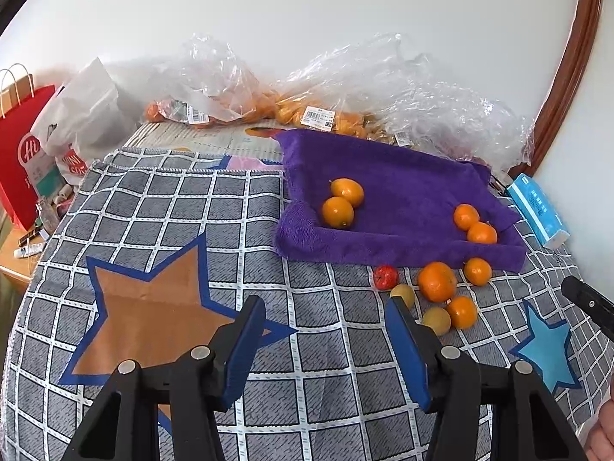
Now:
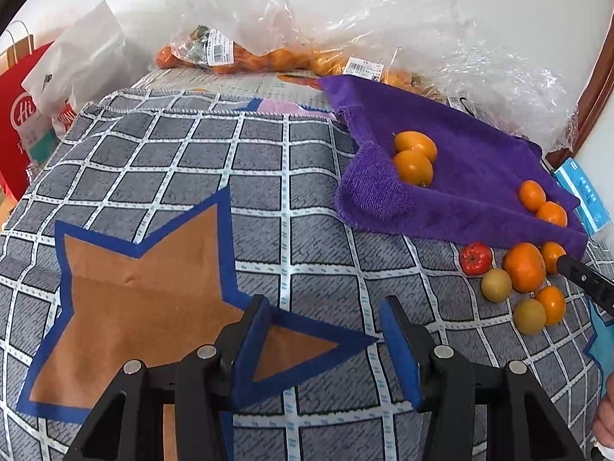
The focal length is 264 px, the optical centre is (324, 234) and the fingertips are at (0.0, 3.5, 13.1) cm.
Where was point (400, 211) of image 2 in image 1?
[318, 247]
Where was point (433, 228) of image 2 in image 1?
[349, 256]
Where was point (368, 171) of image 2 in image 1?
[292, 221]
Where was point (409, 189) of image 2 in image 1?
[320, 232]
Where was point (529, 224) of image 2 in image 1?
[443, 247]
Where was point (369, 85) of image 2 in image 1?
[316, 138]
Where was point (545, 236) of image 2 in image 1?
[470, 254]
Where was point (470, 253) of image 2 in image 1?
[378, 273]
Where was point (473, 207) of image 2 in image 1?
[377, 240]
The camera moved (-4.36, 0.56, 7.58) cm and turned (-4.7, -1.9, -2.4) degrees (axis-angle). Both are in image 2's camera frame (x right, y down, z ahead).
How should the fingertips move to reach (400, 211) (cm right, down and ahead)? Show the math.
Same point in image 1: (318, 247)
Lens distortion: small
Without the rotation = (318, 247) rotated by (4.7, 1.9, 2.4) degrees = (327, 225)
Disparity in x = 327 - 400 = -73 px
Pixels from centre = 327 - 324 = 3 px
Depth = (focal length * move right - pixels from centre * move ahead) / disparity = (264 * (-4.36) - 3 * 7.58) / (-73) = (-1151.04 - 22.74) / (-73) = -1173.78 / (-73) = 16.1 cm
Right of the camera ≈ 4.8 cm
Down from the camera ≈ -1.4 cm
Offset = (right, down, depth) - fingertips = (4.8, -1.4, 16.1) - (0.0, 3.5, 13.1) = (4.8, -4.9, 3.0) cm
Would closing now pinch that exact spot? no
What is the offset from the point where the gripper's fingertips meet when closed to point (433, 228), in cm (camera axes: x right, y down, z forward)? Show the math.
Same point in image 1: (349, 256)
Lens distortion: too large to triangulate
Depth by eye ≈ 16.8 cm
Right of the camera ≈ 7.4 cm
Down from the camera ≈ -0.4 cm
Offset = (right, down, depth) - fingertips = (7.4, -0.4, 16.8) - (0.0, 3.5, 13.1) = (7.4, -3.9, 3.7) cm
Would closing now pinch that exact spot? no
